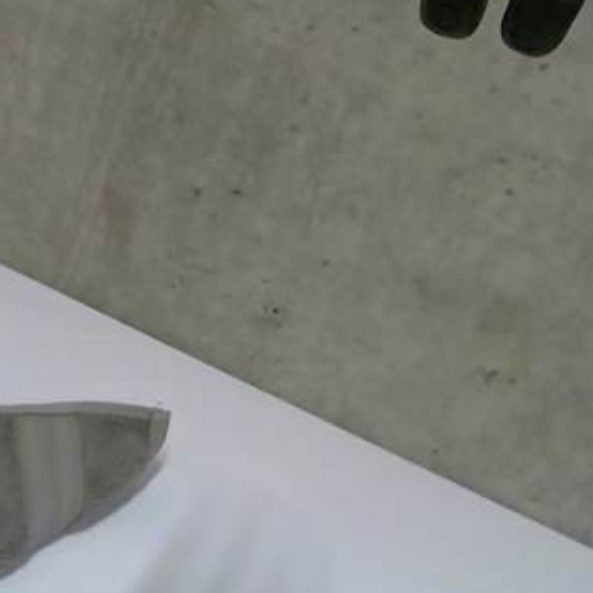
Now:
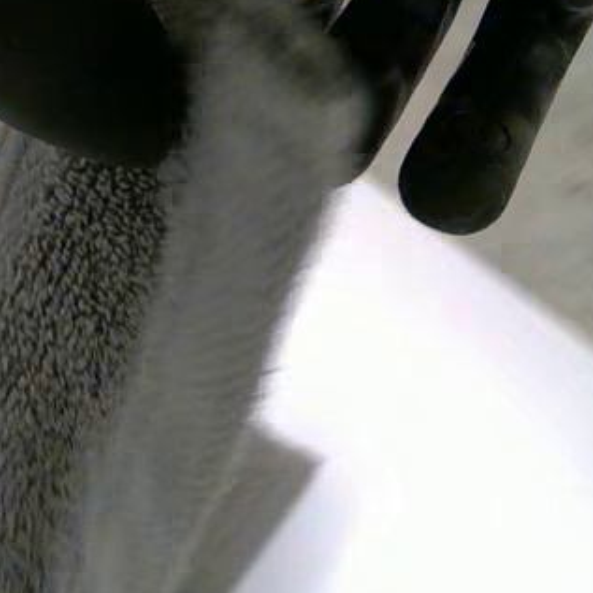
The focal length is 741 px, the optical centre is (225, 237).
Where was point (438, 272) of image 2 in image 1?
[386, 496]
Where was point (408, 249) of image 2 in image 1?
[350, 478]
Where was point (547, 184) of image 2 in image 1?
[461, 375]
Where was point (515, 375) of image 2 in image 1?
out of view
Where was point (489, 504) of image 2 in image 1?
out of view
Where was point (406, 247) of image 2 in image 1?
[347, 476]
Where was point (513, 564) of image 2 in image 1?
out of view
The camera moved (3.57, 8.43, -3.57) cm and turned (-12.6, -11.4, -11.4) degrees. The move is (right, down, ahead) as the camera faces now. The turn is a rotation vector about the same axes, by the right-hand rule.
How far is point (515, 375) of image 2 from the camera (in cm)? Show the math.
Same point in image 1: out of view, so can't triangulate
Depth ≈ 56.6 cm
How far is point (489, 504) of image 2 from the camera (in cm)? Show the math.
Same point in image 1: out of view, so can't triangulate
Depth ≈ 42.4 cm
